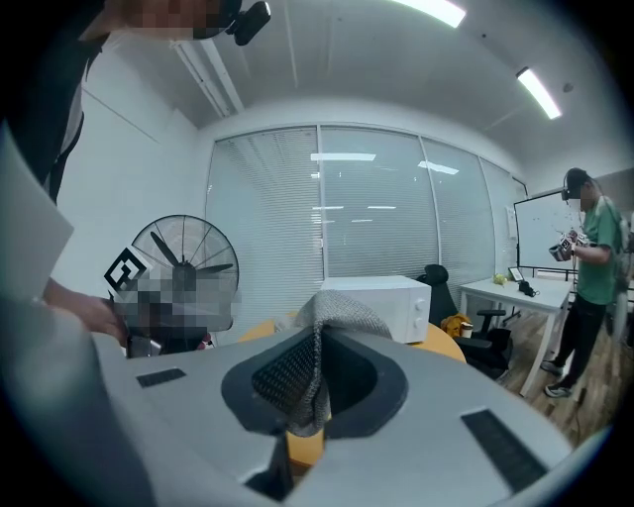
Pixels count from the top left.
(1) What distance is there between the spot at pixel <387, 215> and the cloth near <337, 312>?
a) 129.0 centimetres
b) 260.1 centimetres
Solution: a) 129.0 centimetres
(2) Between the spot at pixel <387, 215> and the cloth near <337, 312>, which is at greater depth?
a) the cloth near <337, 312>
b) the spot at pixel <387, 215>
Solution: b) the spot at pixel <387, 215>
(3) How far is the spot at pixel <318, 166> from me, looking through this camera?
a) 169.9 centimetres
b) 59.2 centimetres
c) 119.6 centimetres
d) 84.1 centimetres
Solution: c) 119.6 centimetres
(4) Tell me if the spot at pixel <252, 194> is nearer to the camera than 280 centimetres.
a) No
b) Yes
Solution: b) Yes
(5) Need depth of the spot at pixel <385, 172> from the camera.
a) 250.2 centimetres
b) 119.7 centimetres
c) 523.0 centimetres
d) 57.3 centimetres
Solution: b) 119.7 centimetres
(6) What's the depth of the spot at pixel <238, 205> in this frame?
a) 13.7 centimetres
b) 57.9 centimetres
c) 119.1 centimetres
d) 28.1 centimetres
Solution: c) 119.1 centimetres
